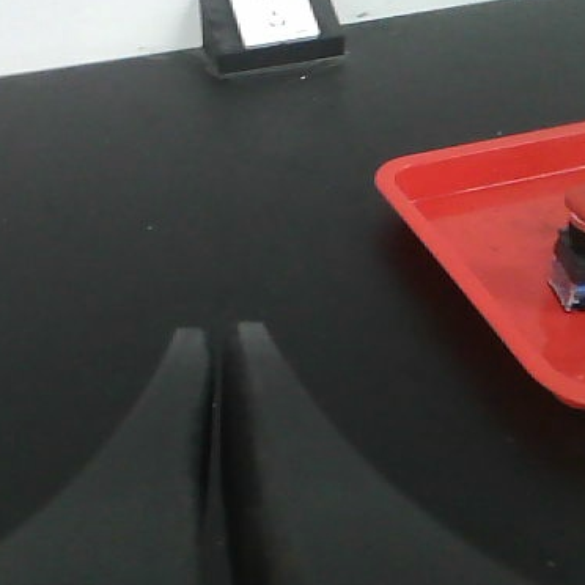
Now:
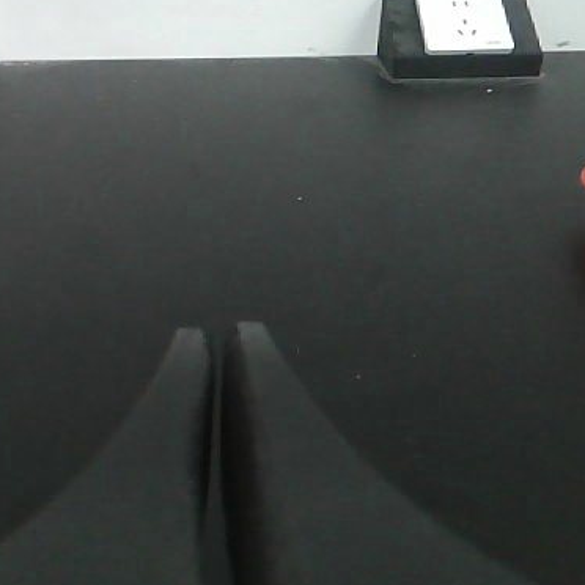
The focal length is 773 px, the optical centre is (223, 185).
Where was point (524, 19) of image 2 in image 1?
[325, 3]
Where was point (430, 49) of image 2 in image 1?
[247, 44]
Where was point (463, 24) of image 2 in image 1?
[273, 16]
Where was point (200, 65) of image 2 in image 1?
[37, 79]
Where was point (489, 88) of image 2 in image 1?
[303, 75]
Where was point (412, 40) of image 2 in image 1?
[231, 36]
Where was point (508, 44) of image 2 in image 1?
[314, 31]
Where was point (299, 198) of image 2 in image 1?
[148, 227]
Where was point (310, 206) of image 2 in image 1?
[158, 234]
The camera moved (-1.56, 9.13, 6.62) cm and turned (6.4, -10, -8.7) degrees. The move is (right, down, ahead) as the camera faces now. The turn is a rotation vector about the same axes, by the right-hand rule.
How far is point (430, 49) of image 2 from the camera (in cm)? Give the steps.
Match in image 1: (247, 44)
Lens distortion: small
Without the rotation = (247, 44) rotated by (-6.4, 10, 8.7) degrees = (397, 145)
Parallax in y = 145 - 49 = 96 px
Pixels from centre = 145 - 185 = -40 px
Depth = (focal length × move down - pixels from centre × move ahead) / parallax = (773 × 9.13 - (-40) × 6.62) / 96 = (7057.49 - (-264.8)) / 96 = 7322.29 / 96 = 76.3 cm
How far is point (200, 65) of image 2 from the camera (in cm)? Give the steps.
Match in image 1: (37, 79)
Lens distortion: small
Without the rotation = (37, 79) rotated by (-6.4, 10, 8.7) degrees = (187, 152)
Parallax in y = 152 - 65 = 87 px
Pixels from centre = 152 - 185 = -33 px
Depth = (focal length × move down - pixels from centre × move ahead) / parallax = (773 × 9.13 - (-33) × 6.62) / 87 = (7057.49 - (-218.46)) / 87 = 7275.95 / 87 = 83.6 cm
